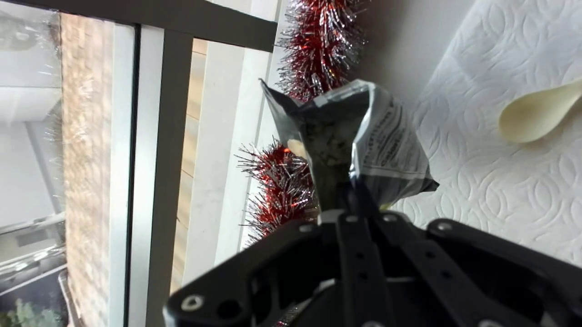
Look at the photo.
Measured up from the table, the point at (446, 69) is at zero centimetres.
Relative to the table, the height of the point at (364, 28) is zero centimetres.
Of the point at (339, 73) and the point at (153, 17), the point at (153, 17) is higher.
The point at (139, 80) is six centimetres above the table.
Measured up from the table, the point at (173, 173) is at three centimetres.
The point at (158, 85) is six centimetres above the table.
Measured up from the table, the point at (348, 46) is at two centimetres.
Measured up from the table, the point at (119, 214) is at six centimetres.
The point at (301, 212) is two centimetres above the table.
